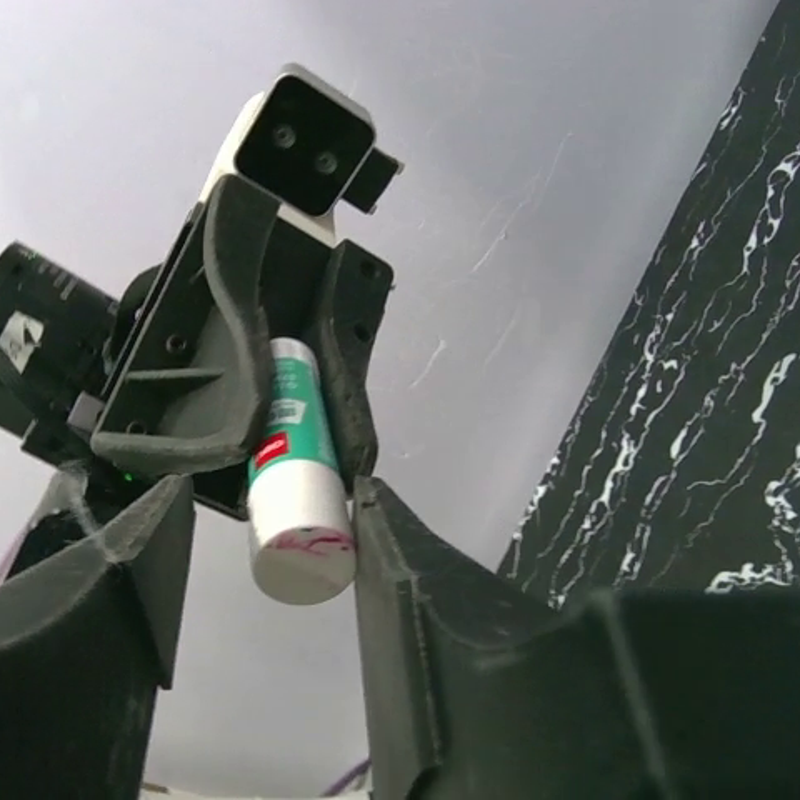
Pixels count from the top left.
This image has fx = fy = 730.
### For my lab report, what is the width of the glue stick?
1.8 cm.

